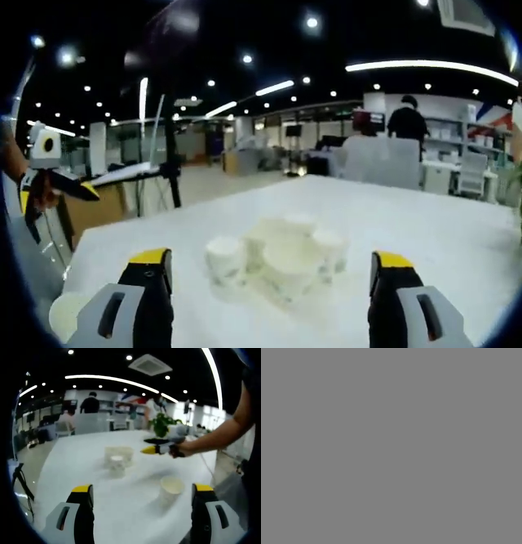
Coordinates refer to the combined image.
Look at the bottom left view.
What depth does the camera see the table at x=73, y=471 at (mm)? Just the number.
317
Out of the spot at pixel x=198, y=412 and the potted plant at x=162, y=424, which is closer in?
potted plant at x=162, y=424
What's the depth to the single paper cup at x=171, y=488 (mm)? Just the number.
209
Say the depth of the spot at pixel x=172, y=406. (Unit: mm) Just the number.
5490
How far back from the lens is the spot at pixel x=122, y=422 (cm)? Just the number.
298.2
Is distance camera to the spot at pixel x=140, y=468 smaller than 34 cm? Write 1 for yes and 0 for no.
0
